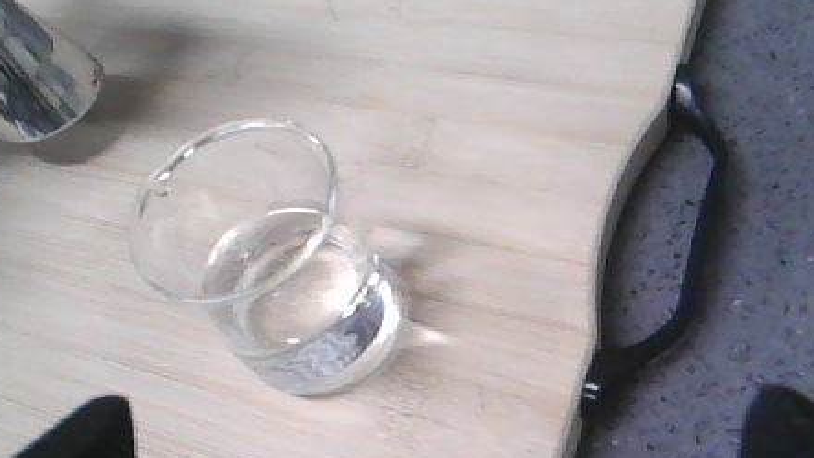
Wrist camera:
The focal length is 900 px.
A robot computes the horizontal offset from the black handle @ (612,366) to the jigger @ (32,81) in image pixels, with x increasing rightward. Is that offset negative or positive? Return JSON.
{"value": "negative"}

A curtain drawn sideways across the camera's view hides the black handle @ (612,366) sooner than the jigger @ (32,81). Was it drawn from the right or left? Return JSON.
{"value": "right"}

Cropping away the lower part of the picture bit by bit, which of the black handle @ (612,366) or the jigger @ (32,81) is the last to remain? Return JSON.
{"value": "the jigger"}

